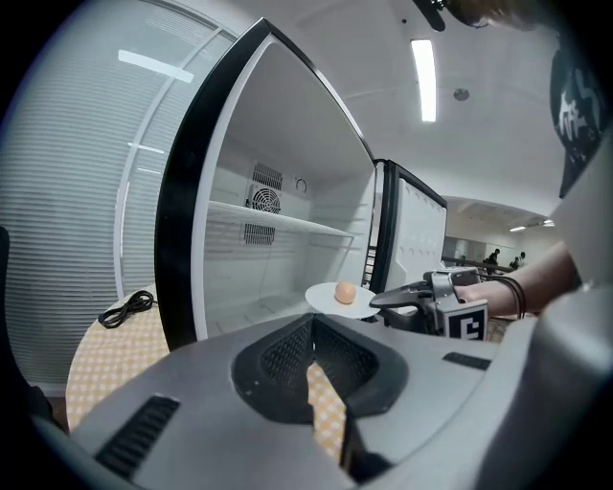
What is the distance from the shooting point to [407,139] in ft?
7.365

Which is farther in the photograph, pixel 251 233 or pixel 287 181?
pixel 287 181

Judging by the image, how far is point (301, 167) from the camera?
38.6cm

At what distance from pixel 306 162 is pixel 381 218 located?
247 mm

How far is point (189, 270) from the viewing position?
7.6cm

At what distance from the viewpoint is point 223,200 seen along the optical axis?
269mm

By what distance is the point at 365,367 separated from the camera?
5.8 centimetres

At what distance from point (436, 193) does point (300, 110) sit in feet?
1.867

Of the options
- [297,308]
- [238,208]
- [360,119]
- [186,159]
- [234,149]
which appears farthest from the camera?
[360,119]

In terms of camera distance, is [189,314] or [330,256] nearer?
[189,314]

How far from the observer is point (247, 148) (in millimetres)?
279

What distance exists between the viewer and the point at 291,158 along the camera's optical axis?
1.107 ft

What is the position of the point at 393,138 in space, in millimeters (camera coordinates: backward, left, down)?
(-2405, -1800, -2271)

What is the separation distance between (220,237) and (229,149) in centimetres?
19.0

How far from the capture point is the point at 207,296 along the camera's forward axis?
264 mm

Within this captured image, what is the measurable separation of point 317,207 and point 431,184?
300.9 centimetres

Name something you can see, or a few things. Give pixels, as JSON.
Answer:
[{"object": "plate", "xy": [326, 300]}, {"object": "black cable", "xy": [125, 309]}, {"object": "egg", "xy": [344, 292]}]

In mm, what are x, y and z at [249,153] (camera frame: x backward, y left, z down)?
(-290, 135, -212)
